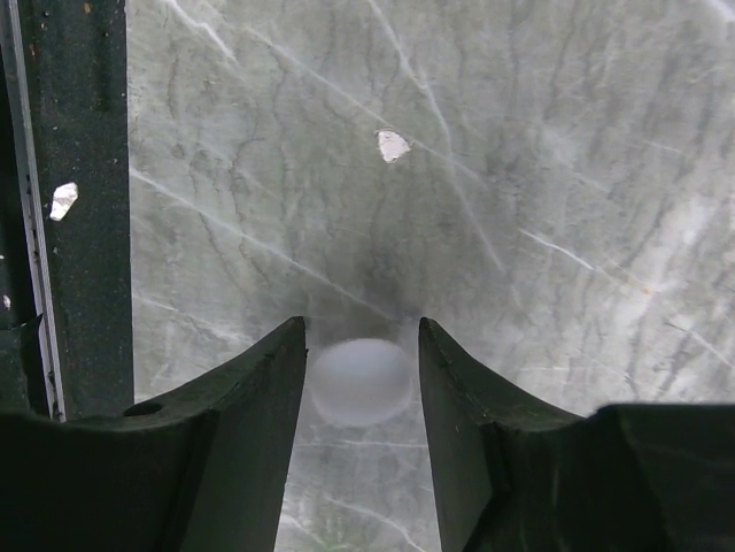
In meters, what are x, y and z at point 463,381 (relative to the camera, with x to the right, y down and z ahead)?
(0.018, 0.022, 0.091)

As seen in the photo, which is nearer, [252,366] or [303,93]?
[252,366]

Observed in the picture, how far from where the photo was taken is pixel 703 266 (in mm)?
155

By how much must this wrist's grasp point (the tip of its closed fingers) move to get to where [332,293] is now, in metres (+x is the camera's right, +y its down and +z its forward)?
(-0.009, -0.012, 0.001)

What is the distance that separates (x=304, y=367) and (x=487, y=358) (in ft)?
0.220

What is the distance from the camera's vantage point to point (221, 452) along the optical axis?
7.2cm

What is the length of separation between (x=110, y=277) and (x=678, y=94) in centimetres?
18.4

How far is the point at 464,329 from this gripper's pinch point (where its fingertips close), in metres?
0.038

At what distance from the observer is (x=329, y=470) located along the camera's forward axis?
0.187m

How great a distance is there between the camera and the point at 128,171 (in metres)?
0.135

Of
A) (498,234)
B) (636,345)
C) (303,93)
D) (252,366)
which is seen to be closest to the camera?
(252,366)

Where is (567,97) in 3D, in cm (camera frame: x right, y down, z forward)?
(5.4, -5.0, 12.7)

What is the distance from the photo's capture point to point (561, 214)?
0.143 meters

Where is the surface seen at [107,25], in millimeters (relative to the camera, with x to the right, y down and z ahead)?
(-72, -66, 120)

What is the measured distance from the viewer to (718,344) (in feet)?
0.563

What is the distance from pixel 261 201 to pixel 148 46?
0.048 m

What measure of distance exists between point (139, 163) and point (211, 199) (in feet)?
0.071

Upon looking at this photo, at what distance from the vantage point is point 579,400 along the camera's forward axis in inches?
7.07

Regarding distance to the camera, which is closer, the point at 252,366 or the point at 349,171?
the point at 252,366

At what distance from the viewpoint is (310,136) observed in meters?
0.127

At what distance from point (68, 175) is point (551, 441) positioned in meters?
0.149

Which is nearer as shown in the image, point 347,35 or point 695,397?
point 347,35

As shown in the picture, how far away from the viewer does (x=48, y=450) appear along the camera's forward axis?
40mm

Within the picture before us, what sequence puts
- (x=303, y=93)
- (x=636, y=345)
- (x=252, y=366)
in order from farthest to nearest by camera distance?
(x=636, y=345)
(x=303, y=93)
(x=252, y=366)

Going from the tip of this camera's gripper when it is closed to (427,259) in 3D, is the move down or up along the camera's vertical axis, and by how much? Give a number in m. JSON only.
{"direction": "up", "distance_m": 0.023}

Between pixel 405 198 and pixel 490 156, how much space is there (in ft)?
0.091

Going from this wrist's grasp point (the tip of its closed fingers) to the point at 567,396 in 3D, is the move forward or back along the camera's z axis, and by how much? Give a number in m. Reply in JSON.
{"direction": "forward", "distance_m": 0.028}
